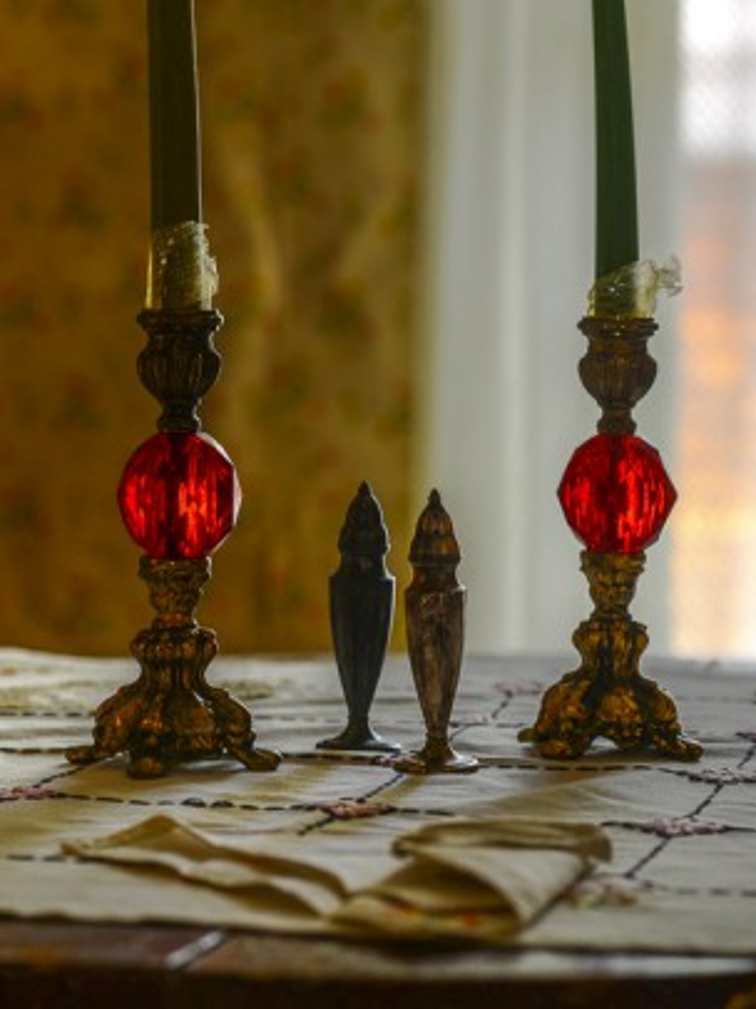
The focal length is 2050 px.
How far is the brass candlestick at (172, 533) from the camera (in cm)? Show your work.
Edges: (175, 222), (245, 766)
Real size ~ 31.8 cm
Size in pixels = sqrt((245 - 175)**2 + (766 - 222)**2) = 548 px
Distance = focal length * real size / size in pixels = 2050 * 31.8 / 548 = 119.0 cm
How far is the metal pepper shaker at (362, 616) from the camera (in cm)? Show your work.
Edges: (366, 481), (355, 752)
Real size ~ 16.0 cm
Size in pixels = sqrt((366 - 355)**2 + (752 - 481)**2) = 271 px
Distance = focal length * real size / size in pixels = 2050 * 16.0 / 271 = 121.0 cm
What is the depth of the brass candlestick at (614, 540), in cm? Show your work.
Edges: (623, 269), (623, 753)
Real size ~ 29.4 cm
Size in pixels = 753 - 269 = 484 px
Distance = focal length * real size / size in pixels = 2050 * 29.4 / 484 = 124.5 cm
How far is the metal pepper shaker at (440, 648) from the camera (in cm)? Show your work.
Edges: (436, 489), (434, 773)
Real size ~ 16.0 cm
Size in pixels = sqrt((436 - 434)**2 + (773 - 489)**2) = 284 px
Distance = focal length * real size / size in pixels = 2050 * 16.0 / 284 = 115.5 cm
